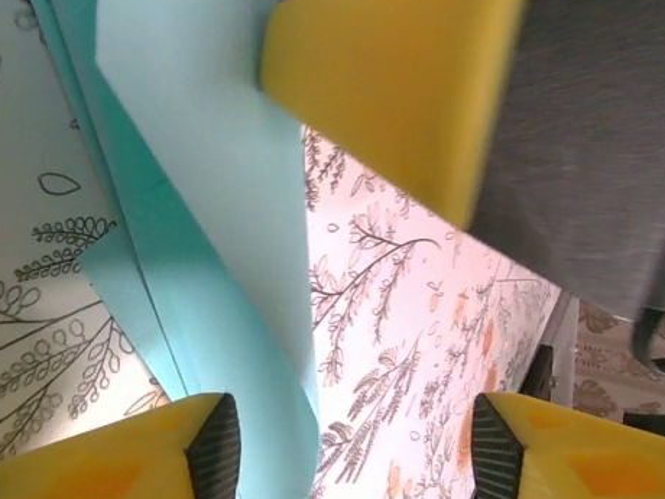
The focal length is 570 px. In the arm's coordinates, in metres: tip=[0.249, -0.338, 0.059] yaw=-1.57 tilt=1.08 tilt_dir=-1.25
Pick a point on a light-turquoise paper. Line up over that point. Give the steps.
Light-turquoise paper: pixel (206, 337)
Spot straight below the gripper: (173, 366)
Error right in the picture ≈ 0.008 m
Error up in the picture ≈ 0.004 m
Picture right, in the arm's axes = (cos(yaw), sin(yaw)) = (cos(-1.57), sin(-1.57)) = (0.001, -1.000)
Picture up, in the arm's axes = (-sin(yaw), cos(yaw)) = (1.000, 0.001)
Move = error right × picture right + error up × picture up = 0.008 × (0.001, -1.000) + 0.004 × (1.000, 0.001) = (0.004, -0.008) m
Goal = tip + move = (0.249, -0.338) + (0.004, -0.008) = (0.253, -0.346) m
Distance to move = √(0.004² + (-0.008)²) = 0.009 m
Already lined up (within 0.02 m)? 0.009 < 0.02, so yes
